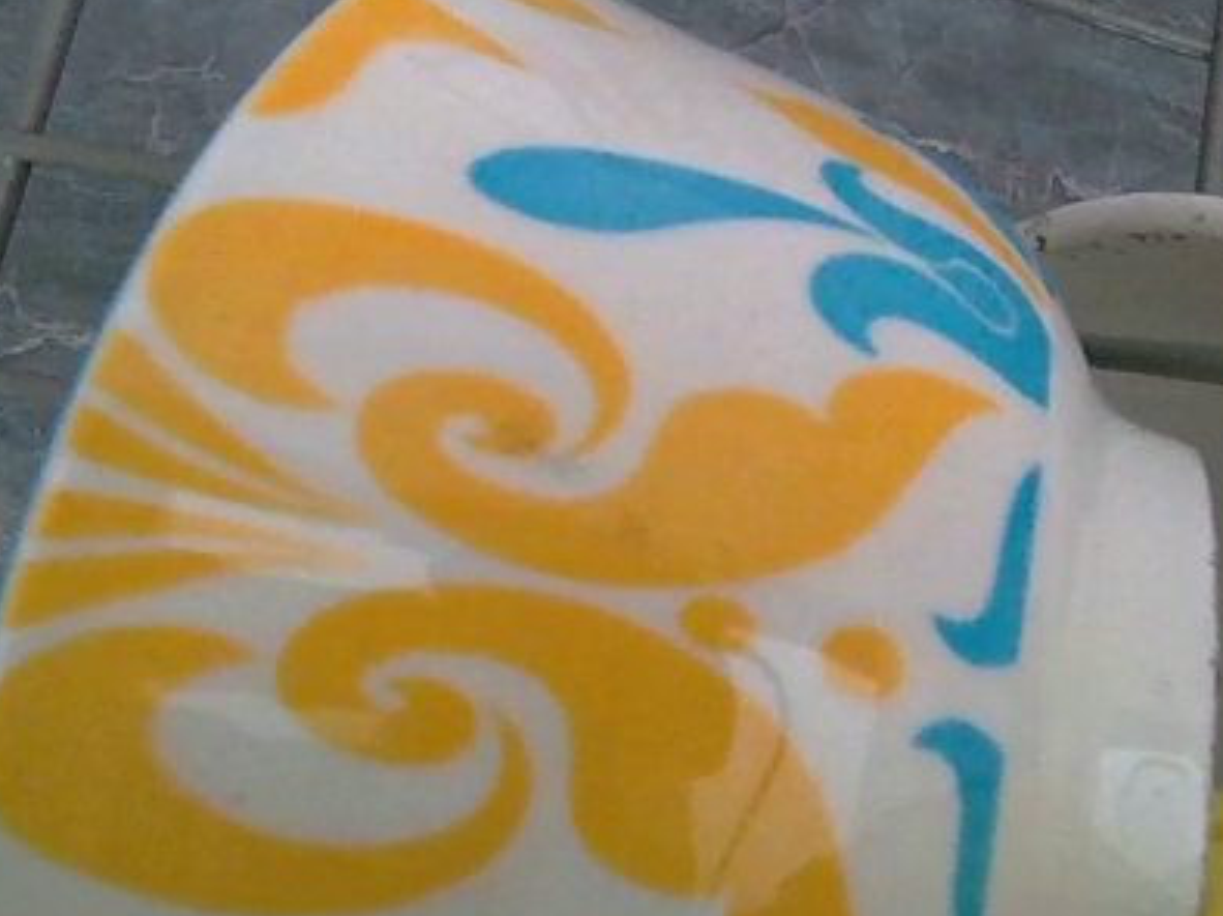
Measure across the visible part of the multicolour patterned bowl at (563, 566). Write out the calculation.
Actual size ≈ 6.4 cm
Opposite edges: (23, 527), (1212, 527)
Size in pixels = 1212 - 23 = 1189 px
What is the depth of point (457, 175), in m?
0.065
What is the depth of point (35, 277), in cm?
18.7
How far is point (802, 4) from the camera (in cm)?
22.4
